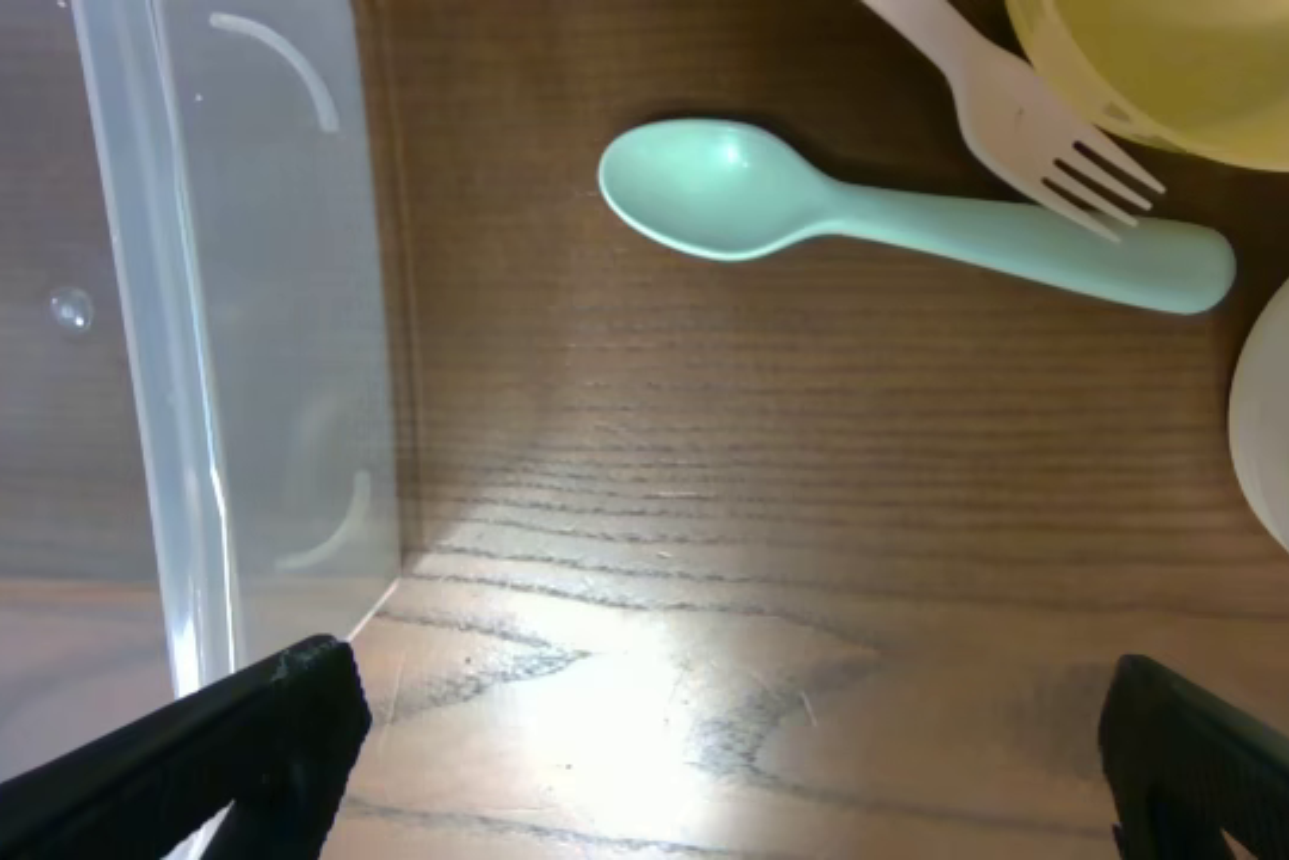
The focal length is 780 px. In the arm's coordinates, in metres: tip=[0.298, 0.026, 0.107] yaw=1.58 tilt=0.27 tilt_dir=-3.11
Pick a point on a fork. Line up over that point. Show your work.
Fork: pixel (1022, 130)
Going straight down, the gripper lands at: (725, 485)
Gap right in the image ≈ 0.072 m
Gap up in the image ≈ 0.092 m
Image right, in the arm's axes = (cos(yaw), sin(yaw)) = (cos(1.58), sin(1.58)) = (-0.009, 1.000)
Image up, in the arm's axes = (-sin(yaw), cos(yaw)) = (-1.000, -0.009)
Move = gap right * image right + gap up * image up = 0.072 * (-0.009, 1.000) + 0.092 * (-1.000, -0.009) = (-0.093, 0.071) m
Goal = tip + move = (0.298, 0.026) + (-0.093, 0.071) = (0.205, 0.097) m
Distance to move = sqrt((-0.093)^2 + 0.071^2) = 0.117 m
Lined up already (within 0.02 m)? 0.117 >= 0.02, so no
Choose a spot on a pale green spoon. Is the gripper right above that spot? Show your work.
Pale green spoon: pixel (710, 187)
Going straight down, the gripper lands at: (725, 485)
Gap right in the image ≈ -0.004 m
Gap up in the image ≈ 0.078 m
Image right, in the arm's axes = (cos(yaw), sin(yaw)) = (cos(1.58), sin(1.58)) = (-0.009, 1.000)
Image up, in the arm's axes = (-sin(yaw), cos(yaw)) = (-1.000, -0.009)
Move = gap right * image right + gap up * image up = -0.004 * (-0.009, 1.000) + 0.078 * (-1.000, -0.009) = (-0.078, -0.005) m
Goal = tip + move = (0.298, 0.026) + (-0.078, -0.005) = (0.220, 0.021) m
Distance to move = sqrt((-0.078)^2 + (-0.005)^2) = 0.078 m
Lined up (within 0.02 m)? 0.078 >= 0.02, so no
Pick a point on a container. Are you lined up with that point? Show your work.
Container: pixel (184, 510)
Going straight down, the gripper lands at: (725, 485)
Gap right in the image ≈ -0.154 m
Gap up in the image ≈ -0.009 m
Image right, in the arm's axes = (cos(yaw), sin(yaw)) = (cos(1.58), sin(1.58)) = (-0.009, 1.000)
Image up, in the arm's axes = (-sin(yaw), cos(yaw)) = (-1.000, -0.009)
Move = gap right * image right + gap up * image up = -0.154 * (-0.009, 1.000) + (-0.009) * (-1.000, -0.009) = (0.010, -0.154) m
Goal = tip + move = (0.298, 0.026) + (0.010, -0.154) = (0.308, -0.128) m
Distance to move = sqrt(0.010^2 + (-0.154)^2) = 0.154 m
Lined up (within 0.02 m)? 0.154 >= 0.02, so no
